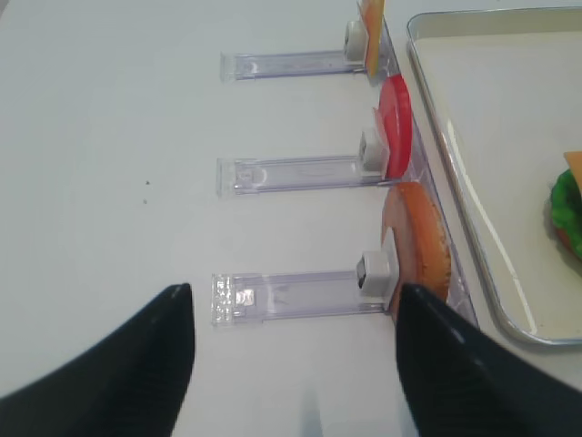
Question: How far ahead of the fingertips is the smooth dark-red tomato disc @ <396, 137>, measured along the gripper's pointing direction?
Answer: 230 mm

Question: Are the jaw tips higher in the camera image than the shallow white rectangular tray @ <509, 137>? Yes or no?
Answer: no

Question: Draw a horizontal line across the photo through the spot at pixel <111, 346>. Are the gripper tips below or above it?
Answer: above

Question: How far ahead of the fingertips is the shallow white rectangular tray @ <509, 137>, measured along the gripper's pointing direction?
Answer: 304 mm

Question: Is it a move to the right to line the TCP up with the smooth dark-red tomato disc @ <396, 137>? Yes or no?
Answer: yes

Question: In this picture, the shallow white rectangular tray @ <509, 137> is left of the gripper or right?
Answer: right

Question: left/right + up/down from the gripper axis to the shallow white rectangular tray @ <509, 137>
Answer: 204 mm right and 29 mm down

